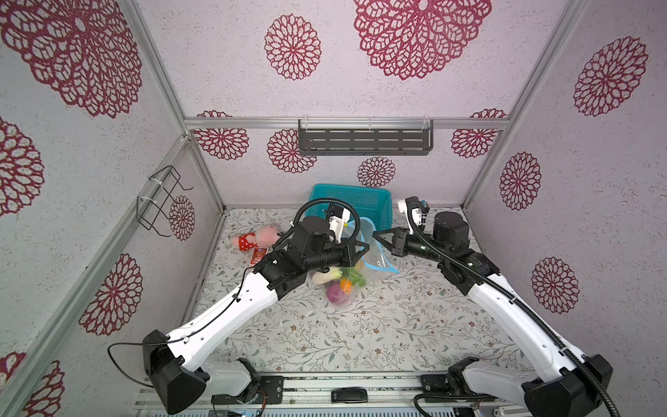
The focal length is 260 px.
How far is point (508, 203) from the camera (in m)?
1.00
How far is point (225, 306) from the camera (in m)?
0.45
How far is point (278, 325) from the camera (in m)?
0.88
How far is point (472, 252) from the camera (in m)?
0.56
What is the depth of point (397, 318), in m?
0.90
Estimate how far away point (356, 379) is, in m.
0.78
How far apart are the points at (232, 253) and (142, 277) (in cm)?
34.3
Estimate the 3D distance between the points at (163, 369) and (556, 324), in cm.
101.9
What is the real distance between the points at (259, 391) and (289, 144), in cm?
85.9
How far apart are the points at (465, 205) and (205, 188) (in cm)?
121.7
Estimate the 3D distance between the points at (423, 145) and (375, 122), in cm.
19.5
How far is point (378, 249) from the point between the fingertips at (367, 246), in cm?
3.9
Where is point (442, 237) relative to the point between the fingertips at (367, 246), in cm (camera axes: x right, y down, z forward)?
14.4, -2.8, -11.5
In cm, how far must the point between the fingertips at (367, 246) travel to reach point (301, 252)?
22.3
